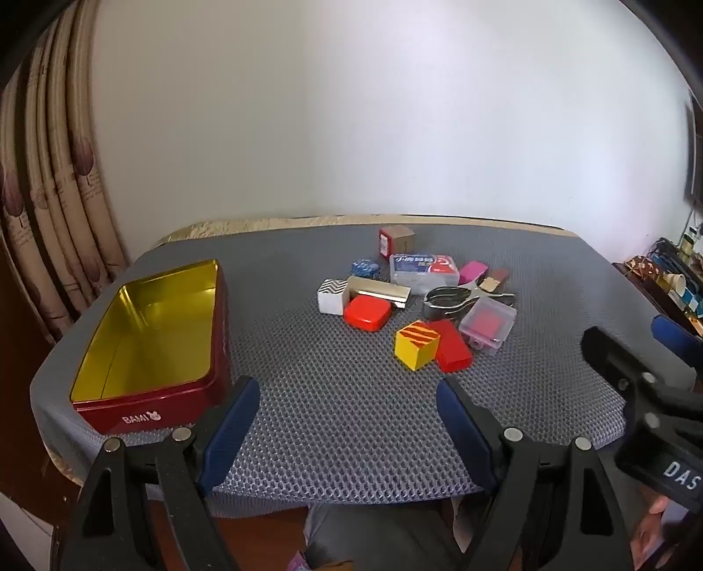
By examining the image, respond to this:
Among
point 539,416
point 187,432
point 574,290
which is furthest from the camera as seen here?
point 574,290

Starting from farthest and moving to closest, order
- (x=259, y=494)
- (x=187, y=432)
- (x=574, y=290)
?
(x=574, y=290) → (x=259, y=494) → (x=187, y=432)

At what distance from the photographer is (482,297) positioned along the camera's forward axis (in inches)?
11.95

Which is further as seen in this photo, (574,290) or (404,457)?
(574,290)

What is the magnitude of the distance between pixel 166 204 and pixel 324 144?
48.2 cm

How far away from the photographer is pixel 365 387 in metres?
0.238

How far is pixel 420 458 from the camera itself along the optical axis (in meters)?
0.178

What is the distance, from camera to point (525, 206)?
588 millimetres

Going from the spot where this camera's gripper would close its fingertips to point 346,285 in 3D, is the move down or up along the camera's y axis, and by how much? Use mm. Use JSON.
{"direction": "up", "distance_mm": 55}

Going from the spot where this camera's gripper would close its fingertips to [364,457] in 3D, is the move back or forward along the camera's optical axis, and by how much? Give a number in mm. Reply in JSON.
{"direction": "forward", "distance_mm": 52}

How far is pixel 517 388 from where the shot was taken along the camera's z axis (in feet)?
0.710

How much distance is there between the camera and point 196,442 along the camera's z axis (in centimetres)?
6.4

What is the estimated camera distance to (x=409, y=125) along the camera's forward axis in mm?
500

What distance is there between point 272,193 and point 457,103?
497 millimetres

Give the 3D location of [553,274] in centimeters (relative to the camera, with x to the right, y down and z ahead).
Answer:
(37.0, -5.0, 37.8)

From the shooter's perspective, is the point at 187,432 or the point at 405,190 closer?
the point at 187,432

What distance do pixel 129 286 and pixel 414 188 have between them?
0.624 meters

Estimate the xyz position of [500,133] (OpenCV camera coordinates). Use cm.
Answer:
(37.2, -41.0, 48.2)

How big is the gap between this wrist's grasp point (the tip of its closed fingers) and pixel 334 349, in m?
0.150

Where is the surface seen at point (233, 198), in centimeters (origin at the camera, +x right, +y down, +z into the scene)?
(-29.4, -26.8, 61.5)

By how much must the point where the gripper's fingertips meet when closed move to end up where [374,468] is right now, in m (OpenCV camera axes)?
(0.020, 0.089, 0.044)

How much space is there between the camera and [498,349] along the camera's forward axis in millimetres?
261

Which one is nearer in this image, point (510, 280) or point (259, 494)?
point (259, 494)

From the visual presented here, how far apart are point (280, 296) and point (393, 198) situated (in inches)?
15.89

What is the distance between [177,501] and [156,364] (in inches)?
11.66

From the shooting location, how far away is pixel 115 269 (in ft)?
2.158

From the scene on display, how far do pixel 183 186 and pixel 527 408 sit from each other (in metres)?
0.835
